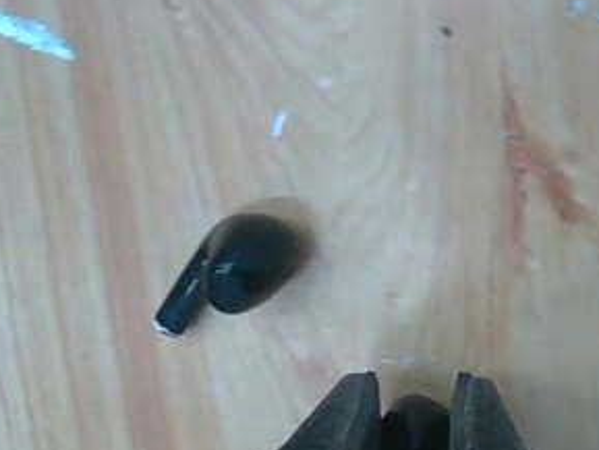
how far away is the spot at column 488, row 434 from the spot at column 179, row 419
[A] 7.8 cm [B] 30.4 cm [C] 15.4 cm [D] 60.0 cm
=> [A] 7.8 cm
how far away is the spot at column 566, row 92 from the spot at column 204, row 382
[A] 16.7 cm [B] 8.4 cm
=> [B] 8.4 cm
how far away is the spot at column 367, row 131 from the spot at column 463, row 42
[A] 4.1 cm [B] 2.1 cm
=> [B] 2.1 cm
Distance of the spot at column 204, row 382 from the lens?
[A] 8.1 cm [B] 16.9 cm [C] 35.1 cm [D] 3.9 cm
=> [B] 16.9 cm
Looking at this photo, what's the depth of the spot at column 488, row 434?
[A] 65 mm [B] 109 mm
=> [B] 109 mm
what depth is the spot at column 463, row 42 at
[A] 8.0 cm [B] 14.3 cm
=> [B] 14.3 cm
